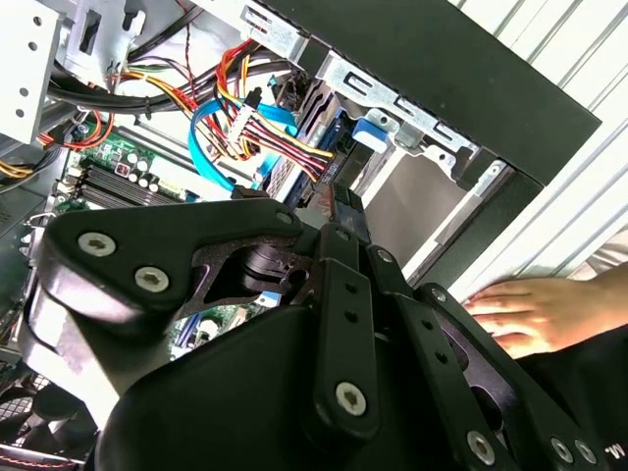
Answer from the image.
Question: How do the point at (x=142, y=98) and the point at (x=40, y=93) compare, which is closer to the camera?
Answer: the point at (x=40, y=93)

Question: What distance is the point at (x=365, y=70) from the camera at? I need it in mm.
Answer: ~158mm

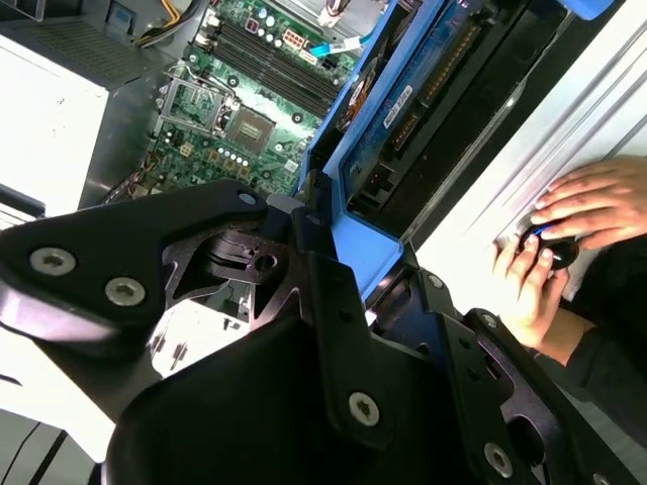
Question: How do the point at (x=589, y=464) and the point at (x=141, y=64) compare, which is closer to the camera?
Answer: the point at (x=589, y=464)

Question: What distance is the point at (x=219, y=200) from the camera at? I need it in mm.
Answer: ~103mm

